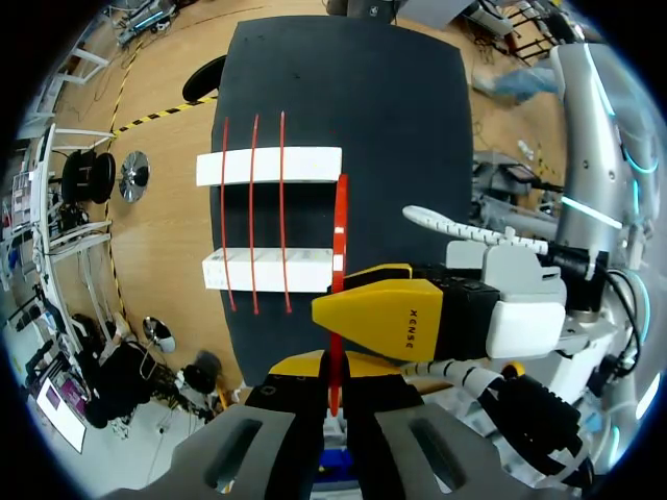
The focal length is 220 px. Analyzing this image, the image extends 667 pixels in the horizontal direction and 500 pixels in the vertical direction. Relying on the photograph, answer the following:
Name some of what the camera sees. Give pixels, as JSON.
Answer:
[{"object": "red tape", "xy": [338, 224]}]

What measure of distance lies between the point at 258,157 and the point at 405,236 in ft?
1.292

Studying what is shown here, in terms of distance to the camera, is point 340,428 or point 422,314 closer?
point 422,314

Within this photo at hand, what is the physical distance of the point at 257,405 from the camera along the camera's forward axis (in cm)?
5.5

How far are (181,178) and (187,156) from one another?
14.5 cm

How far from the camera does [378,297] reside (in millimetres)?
78

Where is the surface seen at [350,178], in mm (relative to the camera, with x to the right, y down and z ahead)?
(28, -183, 490)

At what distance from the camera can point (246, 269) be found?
1.333ft

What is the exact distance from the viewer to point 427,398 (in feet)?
5.861

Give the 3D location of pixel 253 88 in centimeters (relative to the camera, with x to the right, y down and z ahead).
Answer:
(-20.6, -41.2, 38.9)

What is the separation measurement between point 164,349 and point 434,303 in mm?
2229

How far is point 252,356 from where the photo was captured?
0.594 metres

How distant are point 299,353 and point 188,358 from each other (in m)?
1.596

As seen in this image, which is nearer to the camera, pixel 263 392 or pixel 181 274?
pixel 263 392

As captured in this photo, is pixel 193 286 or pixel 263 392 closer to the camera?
pixel 263 392

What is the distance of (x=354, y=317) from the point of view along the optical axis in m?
0.083

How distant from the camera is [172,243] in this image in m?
1.184

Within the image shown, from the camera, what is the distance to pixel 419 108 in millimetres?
453
